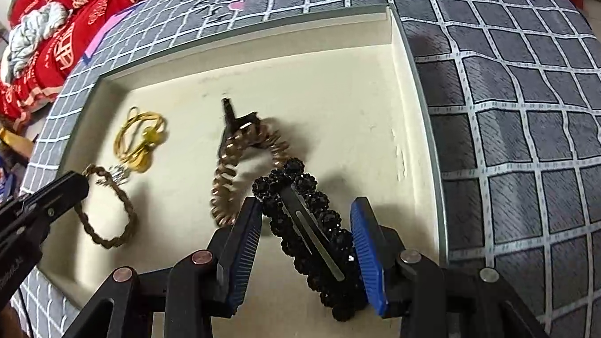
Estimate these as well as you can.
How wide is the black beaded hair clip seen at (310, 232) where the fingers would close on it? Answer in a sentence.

The width across the black beaded hair clip seen at (310, 232) works out to 2.5 cm.

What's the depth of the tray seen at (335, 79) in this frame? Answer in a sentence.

The image puts the tray seen at (335, 79) at a depth of 18.0 cm.

